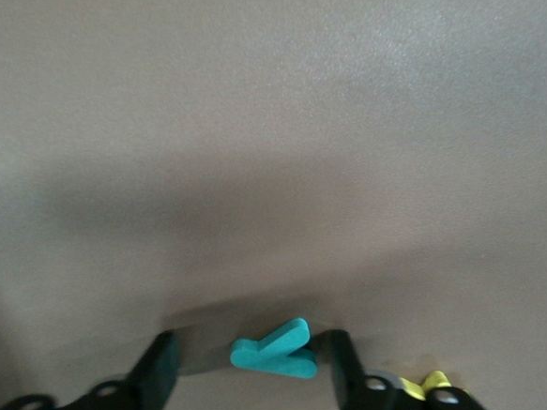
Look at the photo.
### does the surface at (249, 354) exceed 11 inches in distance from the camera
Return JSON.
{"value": false}

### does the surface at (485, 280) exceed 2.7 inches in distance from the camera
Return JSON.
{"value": true}

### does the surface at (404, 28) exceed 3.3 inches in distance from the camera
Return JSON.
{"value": true}

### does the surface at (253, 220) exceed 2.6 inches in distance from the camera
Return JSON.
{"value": true}

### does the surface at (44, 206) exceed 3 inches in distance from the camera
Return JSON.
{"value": true}

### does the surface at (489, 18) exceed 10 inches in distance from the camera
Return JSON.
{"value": false}

